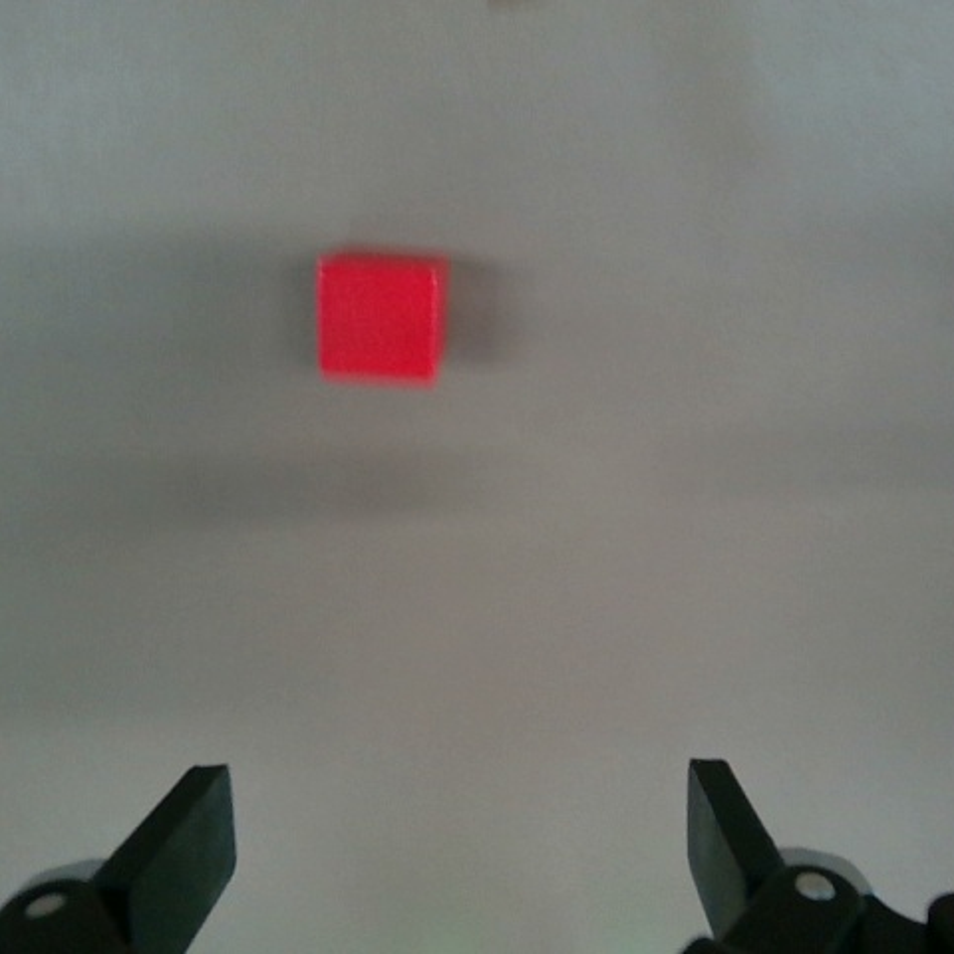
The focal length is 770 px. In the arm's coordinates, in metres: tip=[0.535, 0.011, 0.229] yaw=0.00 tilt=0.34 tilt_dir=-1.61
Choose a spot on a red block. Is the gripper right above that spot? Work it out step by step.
Red block: pixel (382, 317)
Spot straight below the gripper: (496, 408)
Gap right in the image ~ -0.045 m
Gap up in the image ~ 0.056 m
Image right, in the arm's axes = (cos(yaw), sin(yaw)) = (cos(0.00), sin(0.00)) = (1.000, 0.000)
Image up, in the arm's axes = (-sin(yaw), cos(yaw)) = (0.000, 1.000)
Move = gap right * image right + gap up * image up = -0.045 * (1.000, 0.000) + 0.056 * (0.000, 1.000) = (-0.045, 0.056) m
New position = tip + move = (0.535, 0.011) + (-0.045, 0.056) = (0.490, 0.067) m
Distance to move = sqrt((-0.045)**2 + 0.056**2) = 0.072 m
Lined up (within 0.02 m)? 0.072 >= 0.02, so no
